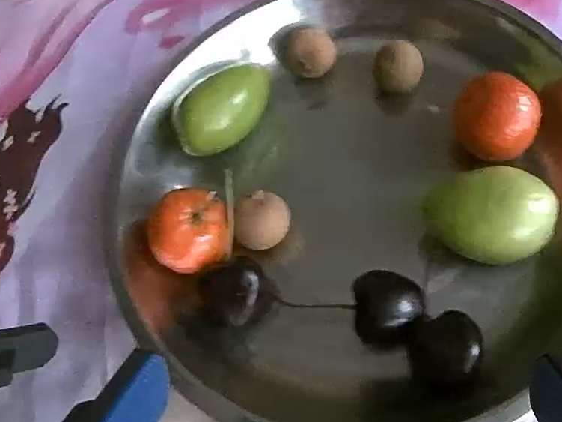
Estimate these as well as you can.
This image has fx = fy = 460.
Operator: Which object, the small brown fruit at pixel (263, 215) or the round brown fruit at pixel (308, 46), has more distance to the camera?
Robot: The round brown fruit
Operator: Would the round brown fruit at pixel (308, 46) go between two walls 5 centimetres apart? (Y/N)
Robot: Y
Operator: how wide would u say the small brown fruit at pixel (263, 215) is
Robot: Approximately 2.4 centimetres
